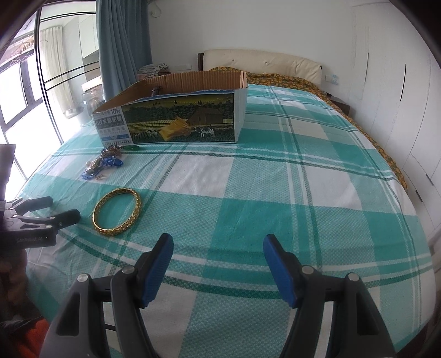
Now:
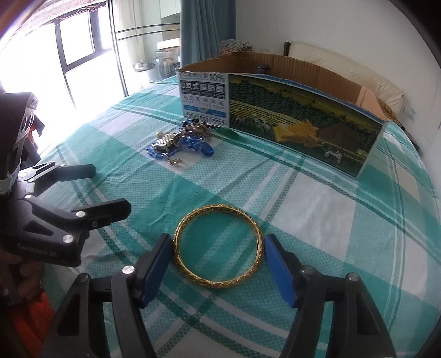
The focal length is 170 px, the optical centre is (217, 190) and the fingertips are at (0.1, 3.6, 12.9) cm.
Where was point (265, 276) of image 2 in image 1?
[145, 219]
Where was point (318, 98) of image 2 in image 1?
[177, 99]
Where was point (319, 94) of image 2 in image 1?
[176, 96]
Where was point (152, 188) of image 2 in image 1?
[87, 197]
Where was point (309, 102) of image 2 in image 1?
[173, 104]
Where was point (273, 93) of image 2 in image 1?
[150, 108]
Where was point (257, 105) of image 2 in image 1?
[143, 121]
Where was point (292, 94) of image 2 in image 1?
[161, 104]
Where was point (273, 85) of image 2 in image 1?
[148, 103]
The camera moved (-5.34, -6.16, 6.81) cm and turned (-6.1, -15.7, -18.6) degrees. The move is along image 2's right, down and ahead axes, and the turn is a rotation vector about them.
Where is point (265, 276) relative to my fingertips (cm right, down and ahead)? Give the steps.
Same point in image 1: (145, 219)
Lens distortion: too large to triangulate
Estimated depth ≈ 10.6 cm
Right of the camera ≈ 3.4 cm
Down from the camera ≈ 6.1 cm
From the fingertips = (right, down, depth) − fingertips = (3.4, 6.1, 10.6) − (0.1, 3.6, 12.9) = (3.3, 2.5, -2.3) cm
Between the fingers? maybe
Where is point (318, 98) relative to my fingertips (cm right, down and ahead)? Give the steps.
Same point in image 1: (177, 99)
Lens distortion: too large to triangulate
Estimated depth ≈ 12.9 cm
Right of the camera ≈ 10.2 cm
Down from the camera ≈ -9.2 cm
From the fingertips = (right, down, depth) − fingertips = (10.2, -9.2, 12.9) − (0.1, 3.6, 12.9) = (10.1, -12.8, 0.0) cm
Between the fingers? no
